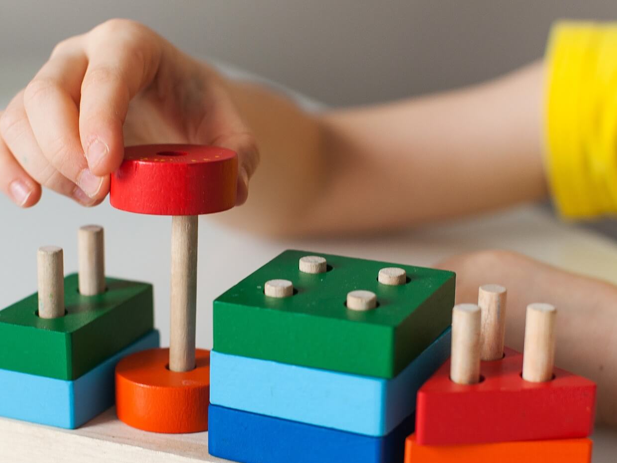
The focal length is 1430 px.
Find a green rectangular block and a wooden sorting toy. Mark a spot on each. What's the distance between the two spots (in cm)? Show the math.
Green rectangular block: pixel (329, 316), depth ≈ 41.6 cm
Wooden sorting toy: pixel (287, 394), depth ≈ 42.9 cm
Gap in the image plane ≈ 2.7 cm
Depth gap = 42.9 - 41.6 = 1.3 cm
Straight-line distance = sqrt(gap in the image plane^2 + depth gap^2) = sqrt(2.7^2 + 1.3^2) = 3.0 cm
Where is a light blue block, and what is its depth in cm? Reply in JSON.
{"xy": [323, 391], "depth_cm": 42.3}
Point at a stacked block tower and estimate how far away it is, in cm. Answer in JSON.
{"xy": [326, 365], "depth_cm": 42.0}
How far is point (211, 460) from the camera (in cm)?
44.2
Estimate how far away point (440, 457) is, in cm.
42.4
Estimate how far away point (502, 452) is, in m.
0.42
